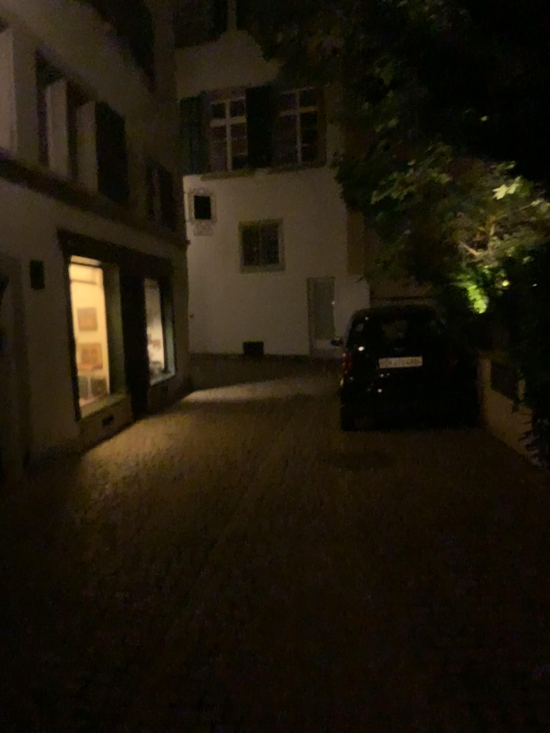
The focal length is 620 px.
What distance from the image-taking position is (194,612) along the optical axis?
10.5 ft

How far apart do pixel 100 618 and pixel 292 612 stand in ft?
3.20

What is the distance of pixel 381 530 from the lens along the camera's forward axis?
4160 millimetres

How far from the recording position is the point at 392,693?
244 cm

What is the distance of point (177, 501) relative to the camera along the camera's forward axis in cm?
493

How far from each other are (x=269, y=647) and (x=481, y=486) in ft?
8.92

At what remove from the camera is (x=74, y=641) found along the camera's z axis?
2904mm

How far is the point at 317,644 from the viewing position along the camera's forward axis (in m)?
2.82

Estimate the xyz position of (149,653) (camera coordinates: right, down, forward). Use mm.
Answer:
(-573, 1353, 2834)

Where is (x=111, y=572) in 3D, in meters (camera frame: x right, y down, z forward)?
(-0.96, 1.27, 3.67)

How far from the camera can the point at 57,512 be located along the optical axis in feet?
15.3

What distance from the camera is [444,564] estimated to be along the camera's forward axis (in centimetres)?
358

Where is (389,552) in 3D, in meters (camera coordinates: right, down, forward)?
(0.71, 1.19, 3.78)

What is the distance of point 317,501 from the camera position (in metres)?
4.83
